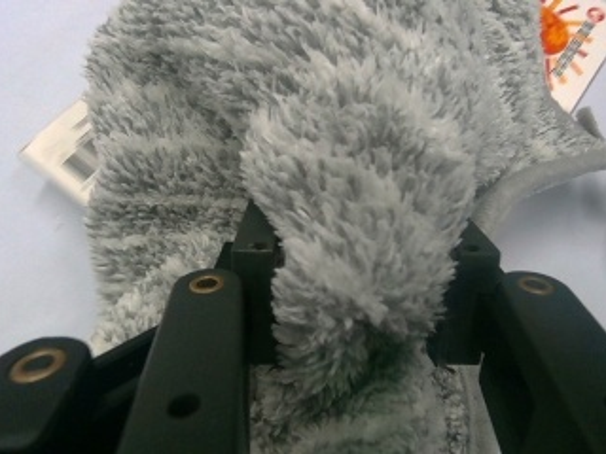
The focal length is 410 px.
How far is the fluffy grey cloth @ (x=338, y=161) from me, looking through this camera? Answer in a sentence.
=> It's about 2.9 inches away.
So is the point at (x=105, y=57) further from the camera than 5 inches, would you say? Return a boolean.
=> false
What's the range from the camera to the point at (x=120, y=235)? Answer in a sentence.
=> I'd estimate 4.1 inches.
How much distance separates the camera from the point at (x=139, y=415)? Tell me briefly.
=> 1.9 inches.
